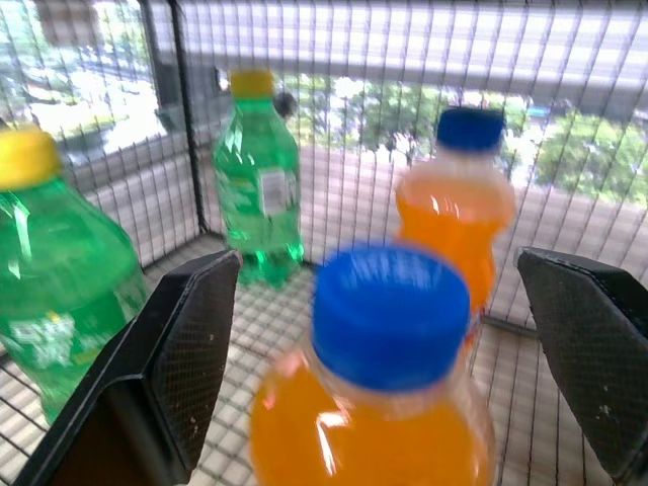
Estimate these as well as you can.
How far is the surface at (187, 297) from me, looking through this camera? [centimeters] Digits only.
7.2
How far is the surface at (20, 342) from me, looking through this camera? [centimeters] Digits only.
16.2
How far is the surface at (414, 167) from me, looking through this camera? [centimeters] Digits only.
19.1
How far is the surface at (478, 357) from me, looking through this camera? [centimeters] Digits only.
27.7
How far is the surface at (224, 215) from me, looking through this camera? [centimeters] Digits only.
30.8
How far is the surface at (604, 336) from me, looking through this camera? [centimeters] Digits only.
7.0
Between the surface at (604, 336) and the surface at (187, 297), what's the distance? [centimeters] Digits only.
7.4
